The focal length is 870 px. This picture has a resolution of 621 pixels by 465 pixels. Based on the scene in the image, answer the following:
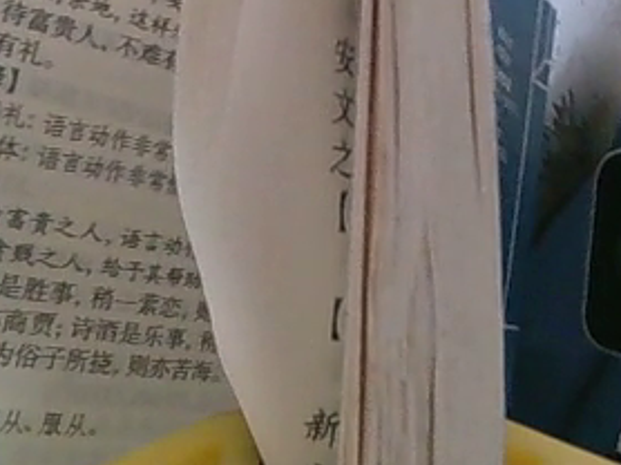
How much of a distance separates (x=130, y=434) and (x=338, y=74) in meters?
0.107

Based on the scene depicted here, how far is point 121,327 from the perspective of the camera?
157 mm

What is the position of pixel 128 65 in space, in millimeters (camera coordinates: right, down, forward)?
(-32, -29, 150)

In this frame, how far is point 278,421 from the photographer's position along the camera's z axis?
7.7cm

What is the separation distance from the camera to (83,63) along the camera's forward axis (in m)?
0.143

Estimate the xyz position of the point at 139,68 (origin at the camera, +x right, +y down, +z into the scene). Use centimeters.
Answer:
(-3.0, -2.9, 15.2)

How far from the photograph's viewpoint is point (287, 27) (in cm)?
7.1

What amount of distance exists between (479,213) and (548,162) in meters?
0.290

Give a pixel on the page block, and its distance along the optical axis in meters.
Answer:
(407, 159), 0.061 meters

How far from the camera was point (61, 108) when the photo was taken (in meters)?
0.142

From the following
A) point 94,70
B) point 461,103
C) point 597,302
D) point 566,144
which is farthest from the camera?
point 566,144

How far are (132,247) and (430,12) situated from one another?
0.106m

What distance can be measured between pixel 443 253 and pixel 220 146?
2.2 centimetres

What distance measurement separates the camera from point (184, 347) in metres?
0.169

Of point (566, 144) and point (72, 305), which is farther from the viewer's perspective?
point (566, 144)

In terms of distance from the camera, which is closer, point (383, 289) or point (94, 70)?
point (383, 289)

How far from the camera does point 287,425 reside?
7.7 centimetres

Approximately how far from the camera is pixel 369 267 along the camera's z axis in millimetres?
62
